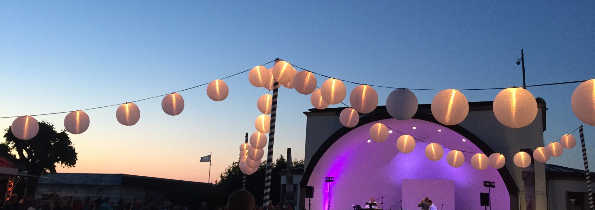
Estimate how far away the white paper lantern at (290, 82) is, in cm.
783.2
